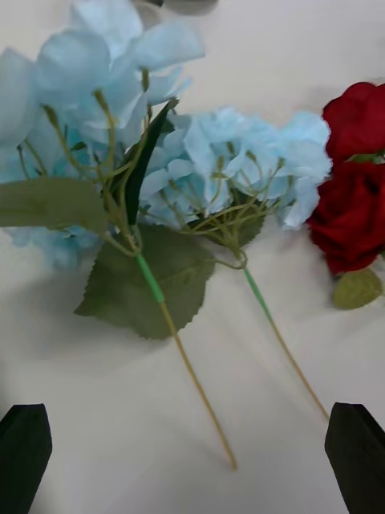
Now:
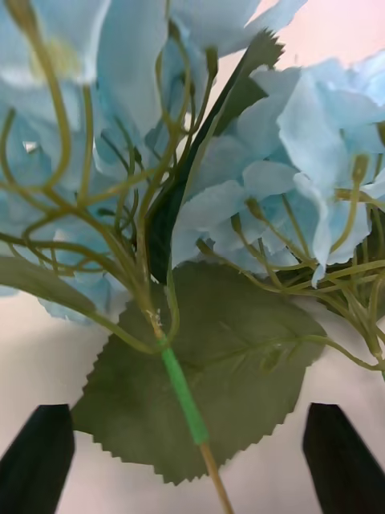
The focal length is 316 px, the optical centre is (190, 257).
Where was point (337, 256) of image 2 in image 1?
[215, 207]
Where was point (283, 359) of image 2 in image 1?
[193, 277]
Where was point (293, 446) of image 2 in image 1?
[204, 325]
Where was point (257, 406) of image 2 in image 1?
[182, 305]
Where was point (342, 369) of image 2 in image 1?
[225, 279]
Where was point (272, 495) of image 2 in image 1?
[195, 354]
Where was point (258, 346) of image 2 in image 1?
[178, 271]
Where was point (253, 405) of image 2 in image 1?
[179, 305]
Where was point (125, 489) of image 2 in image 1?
[107, 369]
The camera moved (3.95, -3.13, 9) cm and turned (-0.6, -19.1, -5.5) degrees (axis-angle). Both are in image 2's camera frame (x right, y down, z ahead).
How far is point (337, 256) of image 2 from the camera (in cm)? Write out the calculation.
Same point in image 1: (215, 207)
Lens distortion: small
Without the rotation = (215, 207) rotated by (0.6, 19.1, 5.5) degrees = (334, 207)
Parallax in y = 207 − 256 = -49 px
Pixels from centre = 207 − 257 = -50 px
Depth = (focal length × move down − pixels from centre × move ahead) / parallax = (316 × (-3.13) − (-50) × 9) / (-49) = (-989.08 − (-450)) / (-49) = -539.08 / (-49) = 11.0 cm
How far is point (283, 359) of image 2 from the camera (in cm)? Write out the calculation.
Same point in image 1: (193, 277)
Lens distortion: small
Without the rotation = (193, 277) rotated by (0.6, 19.1, 5.5) degrees = (301, 280)
Parallax in y = 280 − 359 = -79 px
Pixels from centre = 280 − 257 = 23 px
Depth = (focal length × move down − pixels from centre × move ahead) / parallax = (316 × (-3.13) − 23 × 9) / (-79) = (-989.08 − 207) / (-79) = -1196.08 / (-79) = 15.1 cm
